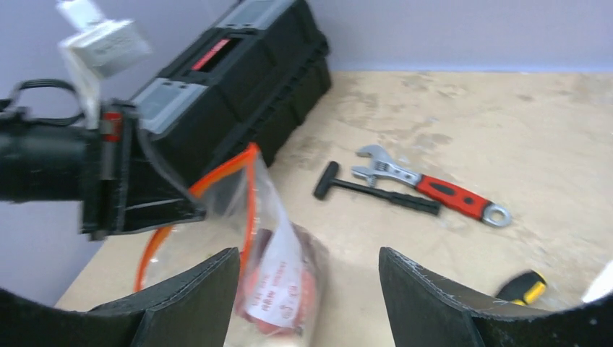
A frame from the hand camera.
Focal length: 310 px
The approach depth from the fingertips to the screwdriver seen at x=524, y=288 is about 8.7 cm.
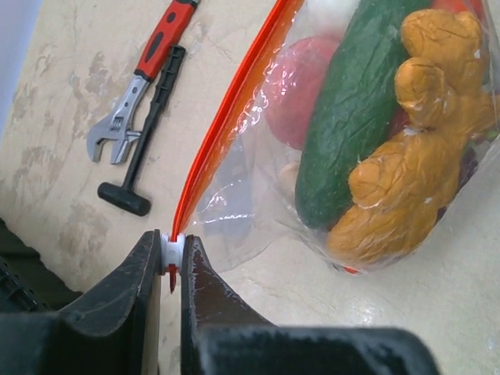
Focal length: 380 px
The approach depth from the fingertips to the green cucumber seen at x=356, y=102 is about 7.5 cm.
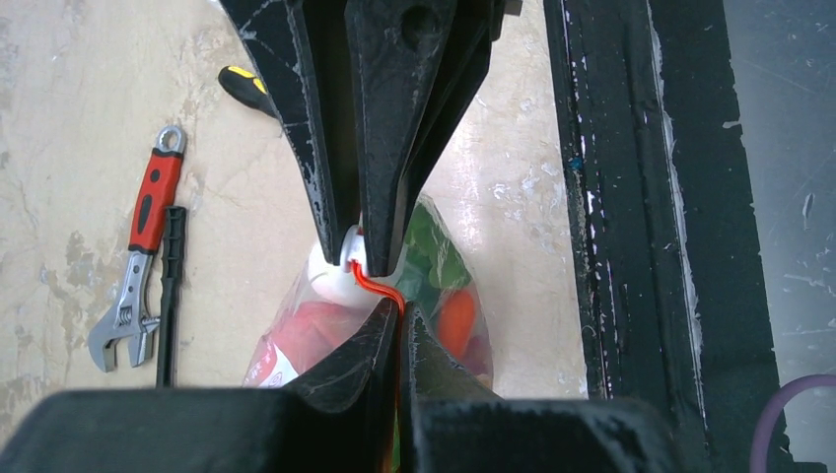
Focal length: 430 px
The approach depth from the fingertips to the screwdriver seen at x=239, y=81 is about 29.6 cm.
